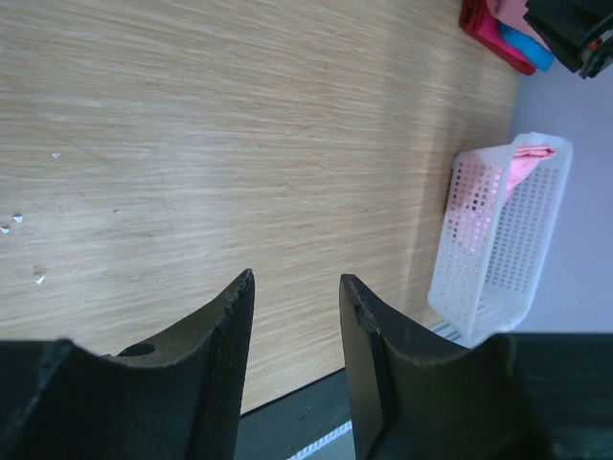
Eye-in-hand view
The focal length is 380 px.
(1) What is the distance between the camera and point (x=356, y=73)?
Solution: 43.5 centimeters
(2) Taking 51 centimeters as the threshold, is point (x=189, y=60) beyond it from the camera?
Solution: no
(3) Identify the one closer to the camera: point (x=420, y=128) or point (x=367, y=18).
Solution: point (x=367, y=18)
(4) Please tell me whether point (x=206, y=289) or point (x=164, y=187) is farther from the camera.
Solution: point (x=206, y=289)
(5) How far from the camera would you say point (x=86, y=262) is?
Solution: 30.3 centimeters
